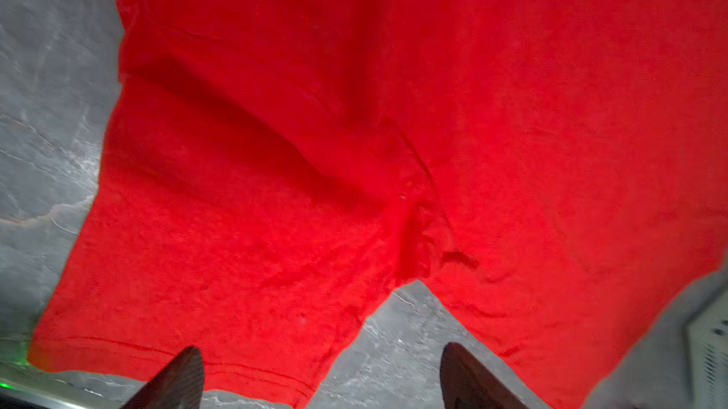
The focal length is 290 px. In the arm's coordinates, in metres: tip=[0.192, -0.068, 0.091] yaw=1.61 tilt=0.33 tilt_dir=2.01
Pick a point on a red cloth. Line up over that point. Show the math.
Red cloth: at (467, 125)
Where the gripper would land: (277, 248)
Gap right in the picture ≈ 0.121 m
Gap up in the picture ≈ 0.062 m
Picture right, in the arm's axes = (cos(yaw), sin(yaw)) = (cos(1.61), sin(1.61)) = (-0.039, 0.999)
Picture up, in the arm's axes = (-sin(yaw), cos(yaw)) = (-0.999, -0.039)
Move = gap right × picture right + gap up × picture up = 0.121 × (-0.039, 0.999) + 0.062 × (-0.999, -0.039) = (-0.067, 0.118) m
Target = tip + move = (0.192, -0.068) + (-0.067, 0.118) = (0.125, 0.050) m
Distance to move = √((-0.067)² + 0.118²) = 0.136 m
Already lined up (within 0.02 m)? 0.136 ≥ 0.02, so no
